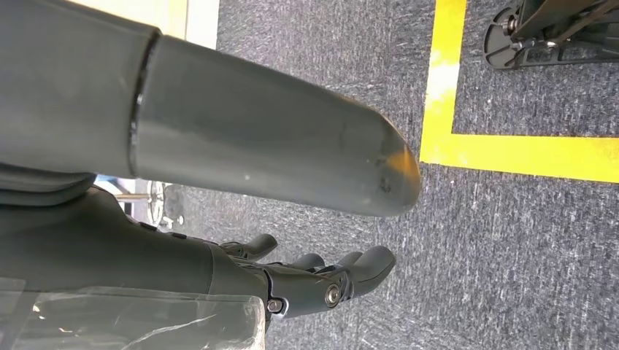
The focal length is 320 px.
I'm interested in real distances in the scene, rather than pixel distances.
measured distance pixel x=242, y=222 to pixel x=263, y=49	22.4 inches.
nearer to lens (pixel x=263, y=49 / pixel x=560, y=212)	Pixel x=560, y=212.
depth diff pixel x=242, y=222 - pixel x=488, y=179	22.7 inches.
